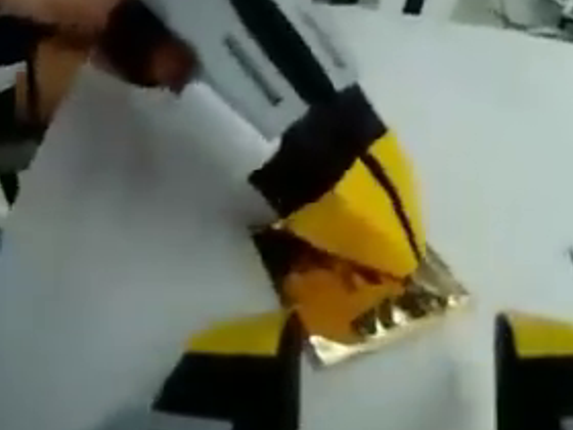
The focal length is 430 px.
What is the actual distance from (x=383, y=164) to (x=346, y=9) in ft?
0.97

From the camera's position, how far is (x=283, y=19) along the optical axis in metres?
0.14

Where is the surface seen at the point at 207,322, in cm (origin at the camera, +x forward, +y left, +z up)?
(13.6, 2.6, -3.5)

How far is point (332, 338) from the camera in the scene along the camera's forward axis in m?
0.14

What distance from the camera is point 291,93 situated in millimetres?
128

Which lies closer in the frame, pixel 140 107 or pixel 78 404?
pixel 78 404

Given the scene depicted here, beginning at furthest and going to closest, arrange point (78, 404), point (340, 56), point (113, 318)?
1. point (340, 56)
2. point (113, 318)
3. point (78, 404)

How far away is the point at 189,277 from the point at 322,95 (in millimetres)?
78

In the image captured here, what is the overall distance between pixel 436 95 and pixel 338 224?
17.5cm

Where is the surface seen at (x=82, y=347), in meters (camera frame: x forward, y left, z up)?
(0.122, 0.066, -0.043)

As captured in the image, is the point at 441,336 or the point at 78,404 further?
the point at 441,336

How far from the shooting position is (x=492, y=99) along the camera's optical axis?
0.27 m

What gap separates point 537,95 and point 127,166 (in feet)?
0.98

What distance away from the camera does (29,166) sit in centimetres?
17.5

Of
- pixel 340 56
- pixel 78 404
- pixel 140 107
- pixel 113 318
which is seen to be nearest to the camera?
pixel 78 404

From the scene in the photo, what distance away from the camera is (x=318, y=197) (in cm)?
13.2

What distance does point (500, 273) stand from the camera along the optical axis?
159 mm

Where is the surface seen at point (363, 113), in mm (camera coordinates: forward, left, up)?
(149, -27, 36)

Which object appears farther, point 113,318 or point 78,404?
point 113,318

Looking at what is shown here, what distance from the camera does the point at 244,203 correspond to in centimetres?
17.7

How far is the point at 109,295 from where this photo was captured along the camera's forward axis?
0.14m

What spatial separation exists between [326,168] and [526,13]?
11.663 feet

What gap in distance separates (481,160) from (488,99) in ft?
0.28
